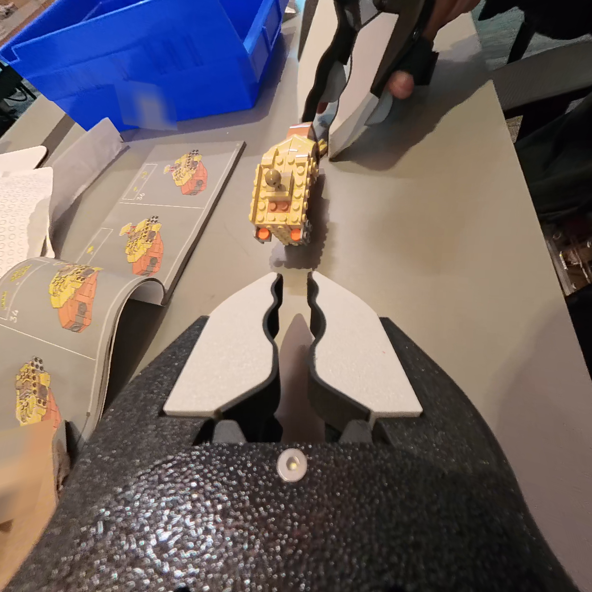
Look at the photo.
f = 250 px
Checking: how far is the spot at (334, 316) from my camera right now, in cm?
Around 9.4 cm.
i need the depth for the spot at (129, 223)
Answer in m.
Estimated at 0.254 m.
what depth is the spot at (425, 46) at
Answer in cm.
The spot at (425, 46) sits about 18.8 cm away.
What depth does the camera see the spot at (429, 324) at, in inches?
The depth is 5.9 in.
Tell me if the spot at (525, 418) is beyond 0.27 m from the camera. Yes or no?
no
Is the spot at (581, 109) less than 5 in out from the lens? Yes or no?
no
